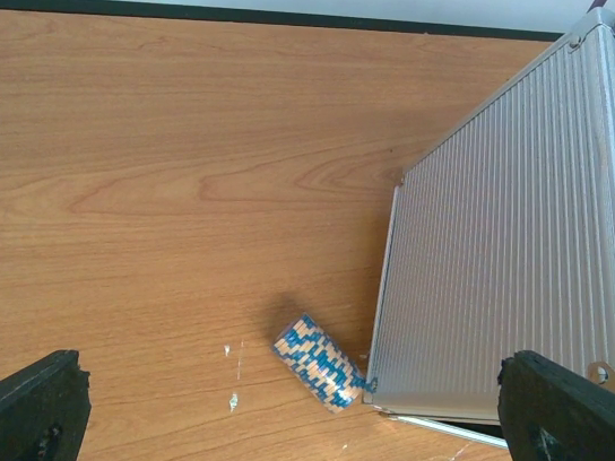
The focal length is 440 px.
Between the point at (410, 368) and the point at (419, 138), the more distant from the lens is the point at (419, 138).
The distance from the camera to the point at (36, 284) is 12.8 in.
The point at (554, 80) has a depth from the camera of 9.3 in.
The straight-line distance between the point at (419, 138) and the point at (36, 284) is 15.5 in.
